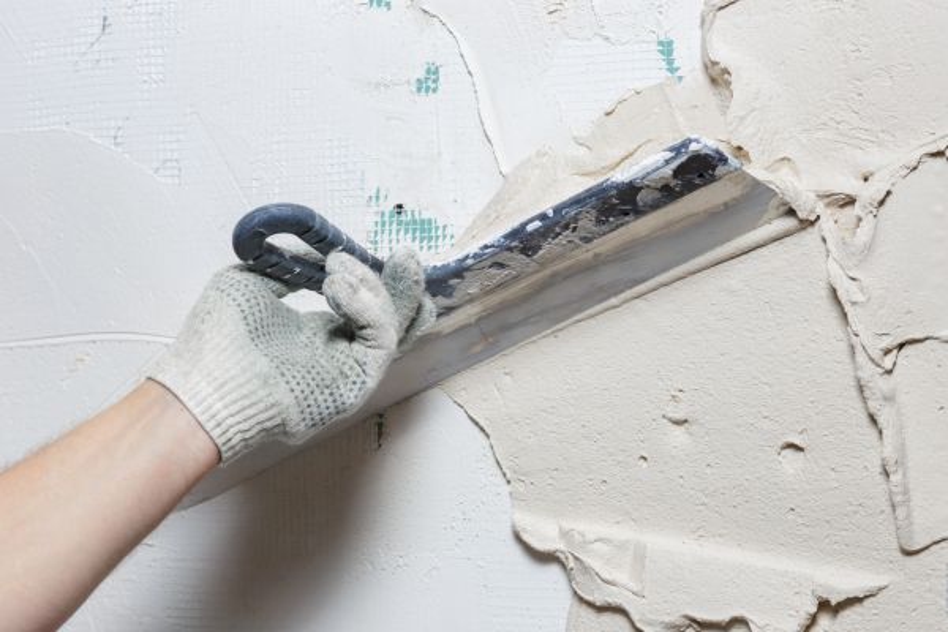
> Looking at this photo, what's the depth of the plastering trowel? A rough figure will do. Answer in a sentence.
Relative to the camera, the plastering trowel sits at a depth of 1103 millimetres.
> Between the plastering trowel near column 531, row 266 and the trowel handle near column 304, row 231, what's the distance? A rough figure will do. Answer in a sentence.
As the crow flies, the plastering trowel near column 531, row 266 to the trowel handle near column 304, row 231 is 168 millimetres.
> Can you estimate how far the glove cuff near column 223, row 395 is from the gray knitted glove near column 291, row 349? A rough figure will do. Answer in a sentence.
The segment joining the gray knitted glove near column 291, row 349 and the glove cuff near column 223, row 395 has a length of 60 millimetres.
> The gray knitted glove near column 291, row 349 — depth? A rough figure will do. Answer in a sentence.
The camera sees the gray knitted glove near column 291, row 349 at a depth of 1062 millimetres.
> depth check: the point at column 26, row 60 vs the trowel handle near column 304, row 231, which is farther
Answer in a sentence.
Of the point at column 26, row 60 and the trowel handle near column 304, row 231, the one with the larger depth is the point at column 26, row 60.
